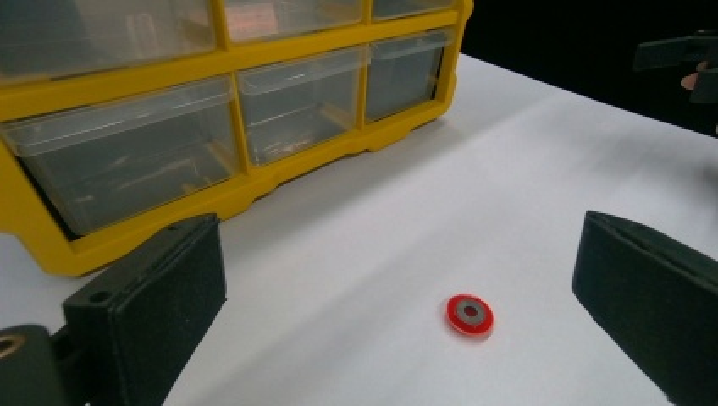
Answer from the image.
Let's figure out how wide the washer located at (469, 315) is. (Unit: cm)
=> About 2.9 cm.
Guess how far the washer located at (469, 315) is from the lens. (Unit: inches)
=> About 8.9 in.
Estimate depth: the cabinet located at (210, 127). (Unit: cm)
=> About 25.2 cm.
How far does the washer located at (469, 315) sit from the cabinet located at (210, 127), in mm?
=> About 210 mm.
